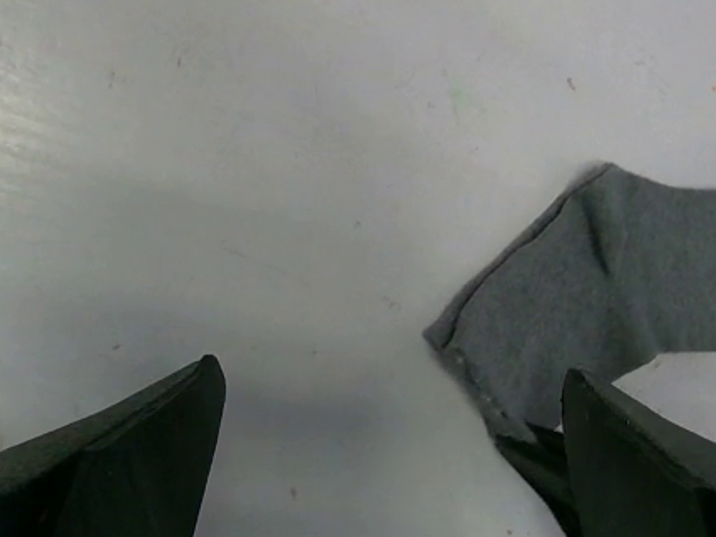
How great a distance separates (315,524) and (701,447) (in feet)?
0.568

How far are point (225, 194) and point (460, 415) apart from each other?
0.424 ft

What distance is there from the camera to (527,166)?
0.912 feet

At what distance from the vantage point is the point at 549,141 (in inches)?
11.17

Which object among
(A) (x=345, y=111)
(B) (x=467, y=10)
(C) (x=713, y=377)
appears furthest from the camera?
(C) (x=713, y=377)

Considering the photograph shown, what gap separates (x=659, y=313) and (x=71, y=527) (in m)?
0.303

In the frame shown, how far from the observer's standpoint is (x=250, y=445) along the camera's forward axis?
0.225 m

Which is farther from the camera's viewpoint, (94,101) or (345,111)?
(345,111)

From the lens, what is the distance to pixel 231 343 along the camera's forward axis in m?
0.222

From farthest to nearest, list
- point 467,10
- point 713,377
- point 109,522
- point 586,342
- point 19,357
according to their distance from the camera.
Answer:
point 713,377
point 586,342
point 467,10
point 19,357
point 109,522

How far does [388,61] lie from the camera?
24.6 cm

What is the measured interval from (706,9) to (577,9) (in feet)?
0.314

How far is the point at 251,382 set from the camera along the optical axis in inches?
8.86

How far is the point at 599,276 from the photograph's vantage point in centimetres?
30.0

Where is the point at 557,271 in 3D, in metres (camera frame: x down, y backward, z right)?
(0.001, -0.288, 0.090)

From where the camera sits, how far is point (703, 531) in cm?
7.1

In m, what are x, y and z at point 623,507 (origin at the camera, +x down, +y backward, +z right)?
(0.039, -0.100, 0.043)

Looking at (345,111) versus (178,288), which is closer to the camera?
(178,288)

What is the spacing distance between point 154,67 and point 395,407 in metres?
0.144

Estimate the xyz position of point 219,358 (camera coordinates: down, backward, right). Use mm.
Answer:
(30, -220, -45)

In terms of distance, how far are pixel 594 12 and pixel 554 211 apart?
9.3 centimetres

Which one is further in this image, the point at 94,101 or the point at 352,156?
the point at 352,156

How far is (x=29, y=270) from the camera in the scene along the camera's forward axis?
0.194m
